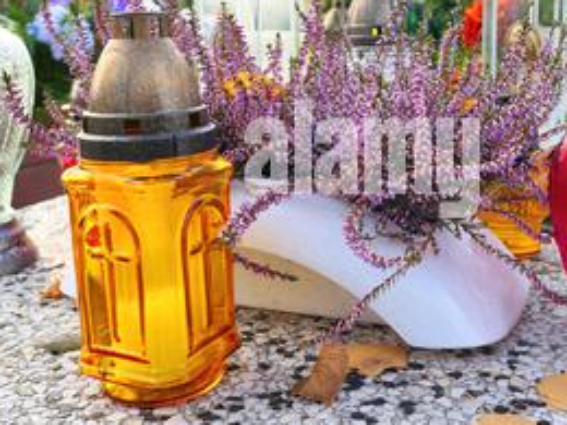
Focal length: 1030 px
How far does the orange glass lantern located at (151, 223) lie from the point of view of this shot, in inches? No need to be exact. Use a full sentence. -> The z-distance from the camera to the orange glass lantern located at (151, 223) is 23in.
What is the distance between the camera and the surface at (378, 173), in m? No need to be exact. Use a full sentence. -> The surface at (378, 173) is at a depth of 0.65m.
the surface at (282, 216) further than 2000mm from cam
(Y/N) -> N.
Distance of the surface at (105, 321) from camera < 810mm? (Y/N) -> Y.
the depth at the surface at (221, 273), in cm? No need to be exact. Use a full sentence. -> The surface at (221, 273) lies at roughly 63cm from the camera.
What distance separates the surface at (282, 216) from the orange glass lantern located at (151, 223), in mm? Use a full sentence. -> The distance separating the surface at (282, 216) and the orange glass lantern located at (151, 223) is roughly 117mm.
